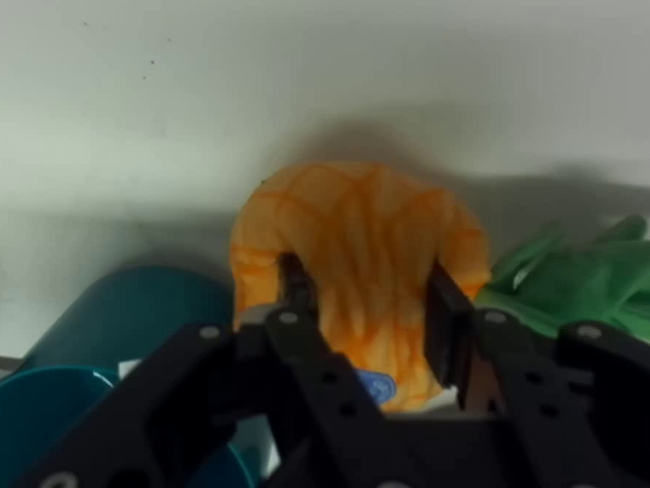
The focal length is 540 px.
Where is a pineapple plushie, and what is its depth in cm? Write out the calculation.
Position in the image: (368, 224)
Edges: (235, 222), (423, 303)
Size in the image = sqrt((423 - 235)^2 + (303 - 222)^2) = 205 px
True size ≈ 6.6 cm
Distance = focal length * true size / size in the image = 540 * 6.6 / 205 = 17.4 cm
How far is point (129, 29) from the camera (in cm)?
20.7
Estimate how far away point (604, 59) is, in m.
0.182
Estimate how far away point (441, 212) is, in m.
0.170
